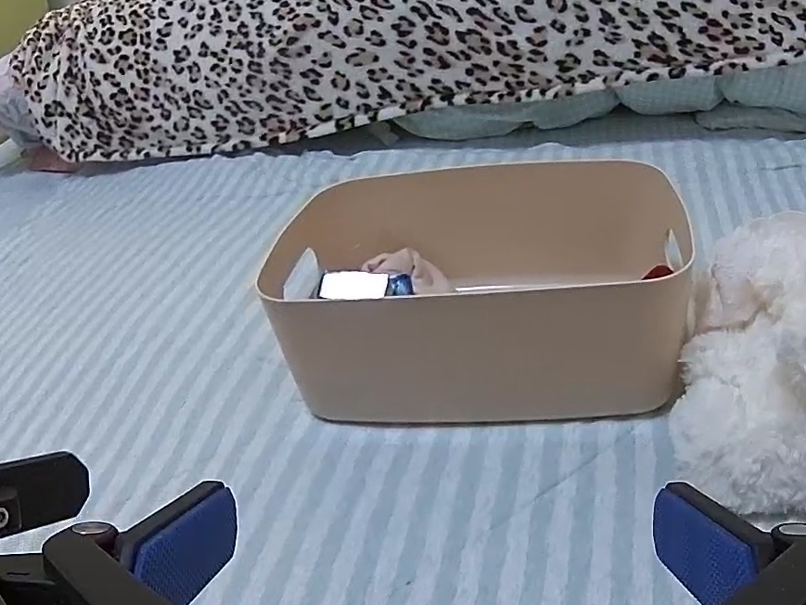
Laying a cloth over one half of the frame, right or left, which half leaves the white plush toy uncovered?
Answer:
left
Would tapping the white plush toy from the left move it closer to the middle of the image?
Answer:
no
